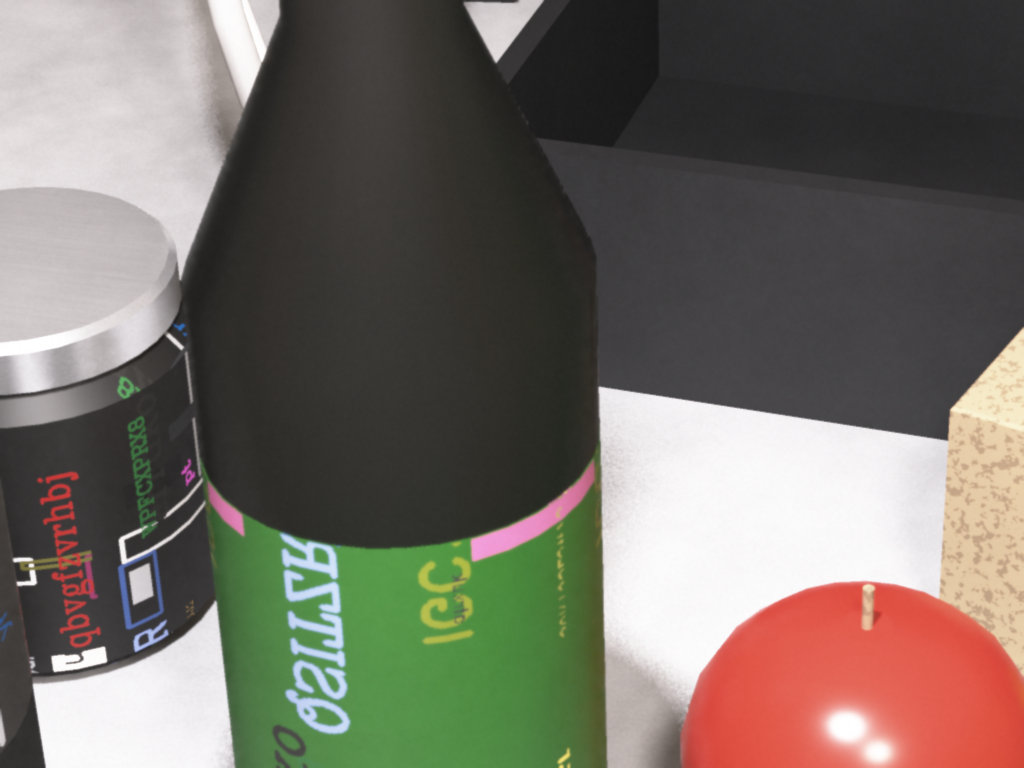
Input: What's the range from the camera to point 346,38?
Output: 47.5 centimeters
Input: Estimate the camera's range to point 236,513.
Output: 51.7 centimeters
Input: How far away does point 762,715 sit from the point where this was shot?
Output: 59.7 centimeters
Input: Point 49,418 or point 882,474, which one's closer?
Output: point 49,418
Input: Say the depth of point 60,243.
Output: 70.3 centimeters
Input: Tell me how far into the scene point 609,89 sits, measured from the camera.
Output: 92.8 centimeters
